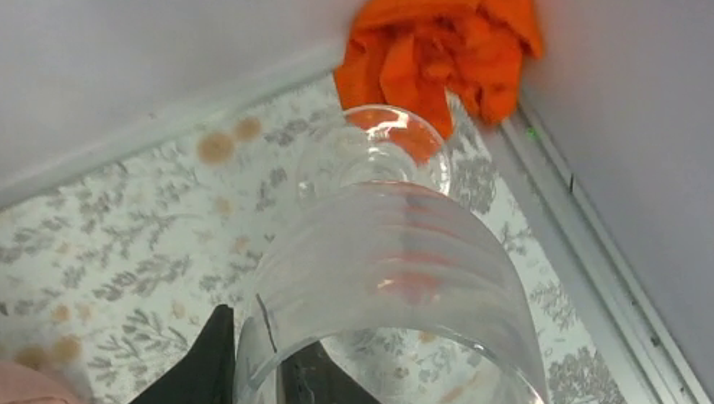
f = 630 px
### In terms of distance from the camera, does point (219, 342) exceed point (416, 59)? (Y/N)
N.

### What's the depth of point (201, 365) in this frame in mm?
98 mm.

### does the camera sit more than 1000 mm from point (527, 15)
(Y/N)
N.

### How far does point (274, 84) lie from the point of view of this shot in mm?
682 mm.

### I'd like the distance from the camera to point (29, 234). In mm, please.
623 mm.

